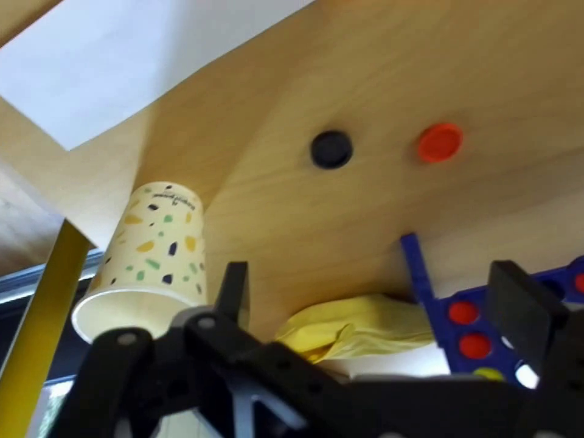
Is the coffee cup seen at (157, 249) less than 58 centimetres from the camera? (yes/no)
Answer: Yes
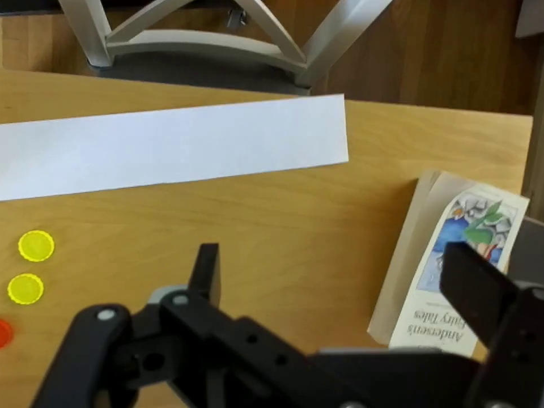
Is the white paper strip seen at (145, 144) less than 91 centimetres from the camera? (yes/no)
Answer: Yes
